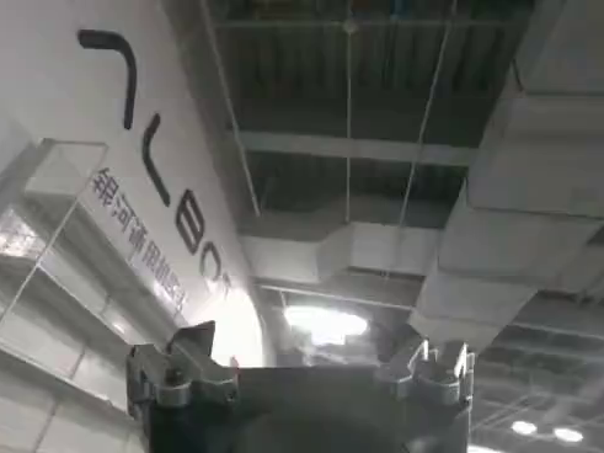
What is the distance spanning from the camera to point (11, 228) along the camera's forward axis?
5.419ft

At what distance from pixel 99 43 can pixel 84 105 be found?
361 millimetres

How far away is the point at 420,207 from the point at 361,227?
0.731 metres

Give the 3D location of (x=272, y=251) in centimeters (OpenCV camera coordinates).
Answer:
(-41.4, 34.5, 554.2)

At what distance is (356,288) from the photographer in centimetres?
647.1

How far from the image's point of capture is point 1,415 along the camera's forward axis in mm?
1774

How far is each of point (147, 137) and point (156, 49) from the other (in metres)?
0.620

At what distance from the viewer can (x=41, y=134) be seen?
1.869 meters

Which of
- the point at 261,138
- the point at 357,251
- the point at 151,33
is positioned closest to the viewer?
the point at 151,33

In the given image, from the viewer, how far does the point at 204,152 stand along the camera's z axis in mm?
3868

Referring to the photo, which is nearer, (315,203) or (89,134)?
(89,134)

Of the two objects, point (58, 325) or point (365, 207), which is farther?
point (365, 207)

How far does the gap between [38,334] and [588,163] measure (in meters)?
3.405

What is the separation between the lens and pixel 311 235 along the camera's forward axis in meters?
5.202

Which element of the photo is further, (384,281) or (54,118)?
(384,281)

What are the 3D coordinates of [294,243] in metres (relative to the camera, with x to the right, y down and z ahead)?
(-0.106, 0.213, 5.206)

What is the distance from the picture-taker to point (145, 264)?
3.002 meters

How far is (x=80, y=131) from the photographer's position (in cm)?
214.0

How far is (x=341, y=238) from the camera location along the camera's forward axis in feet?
17.522

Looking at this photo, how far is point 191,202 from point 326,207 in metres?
2.142

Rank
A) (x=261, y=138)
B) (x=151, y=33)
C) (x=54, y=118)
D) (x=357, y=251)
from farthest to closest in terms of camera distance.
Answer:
(x=357, y=251)
(x=261, y=138)
(x=151, y=33)
(x=54, y=118)

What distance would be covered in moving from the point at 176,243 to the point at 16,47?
2046mm

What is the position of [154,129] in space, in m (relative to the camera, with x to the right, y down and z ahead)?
(-1.079, -0.701, 2.912)
